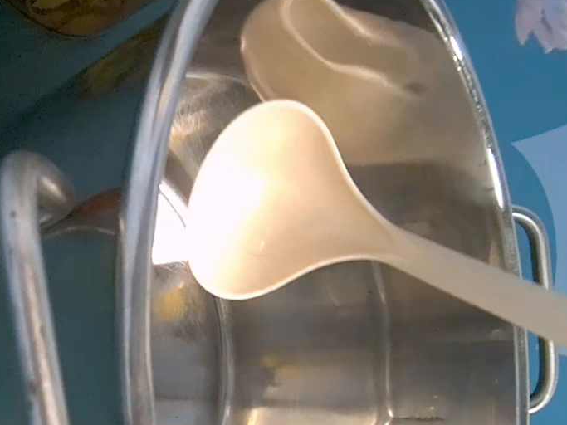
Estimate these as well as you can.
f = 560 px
Between the spot at column 143, row 393 and the spot at column 435, row 31, the one closer to the camera is the spot at column 143, row 393.
The camera is separated from the spot at column 180, row 54 by twelve centimetres.
Behind the spot at column 119, row 189, at a greater camera distance, sits the spot at column 435, row 310, by twenty-one centimetres.
